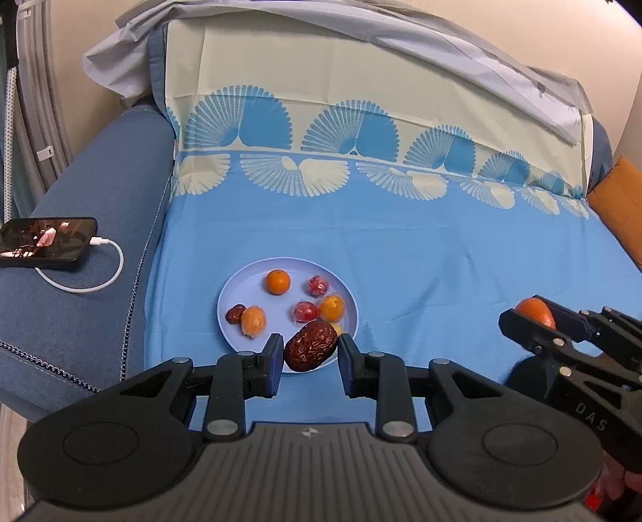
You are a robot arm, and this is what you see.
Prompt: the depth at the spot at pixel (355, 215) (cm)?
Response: 62.6

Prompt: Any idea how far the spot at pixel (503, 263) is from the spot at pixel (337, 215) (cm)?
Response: 40.1

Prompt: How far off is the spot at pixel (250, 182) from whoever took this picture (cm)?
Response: 65.9

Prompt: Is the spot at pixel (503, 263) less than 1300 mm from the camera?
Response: yes

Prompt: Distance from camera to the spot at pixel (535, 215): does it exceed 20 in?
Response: yes

